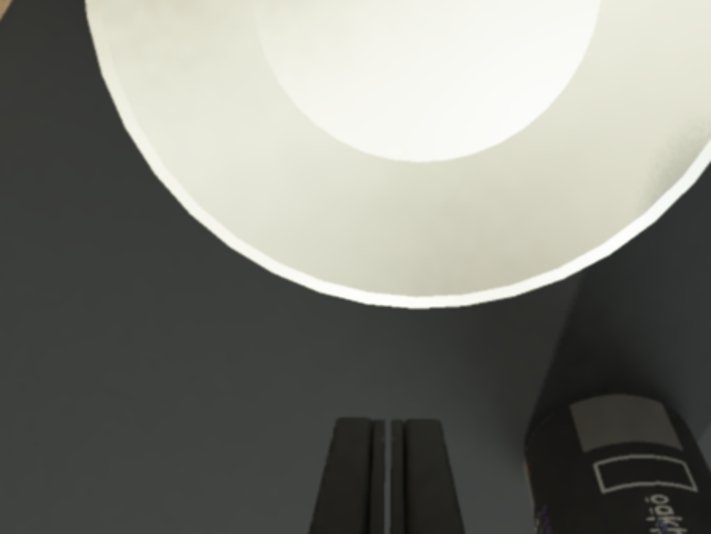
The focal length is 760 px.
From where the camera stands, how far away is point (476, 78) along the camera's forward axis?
18.3 centimetres

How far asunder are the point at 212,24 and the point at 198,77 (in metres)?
0.01

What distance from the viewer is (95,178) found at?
0.21 m

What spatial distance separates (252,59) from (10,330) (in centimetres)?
11.9

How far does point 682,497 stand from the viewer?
7.62 inches

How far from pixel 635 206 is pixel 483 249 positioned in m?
0.04

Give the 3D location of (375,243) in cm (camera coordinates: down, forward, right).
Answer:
(-0.6, 19.3, 0.5)

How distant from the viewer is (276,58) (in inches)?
7.19

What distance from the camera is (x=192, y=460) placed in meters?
0.26

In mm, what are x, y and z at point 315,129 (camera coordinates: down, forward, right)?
(-35, 191, -10)

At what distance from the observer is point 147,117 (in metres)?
0.17

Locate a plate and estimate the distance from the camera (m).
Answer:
(430, 119), 0.188 m

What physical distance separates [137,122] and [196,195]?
0.02m

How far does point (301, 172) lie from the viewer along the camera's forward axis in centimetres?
19.1

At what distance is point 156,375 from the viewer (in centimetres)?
23.9
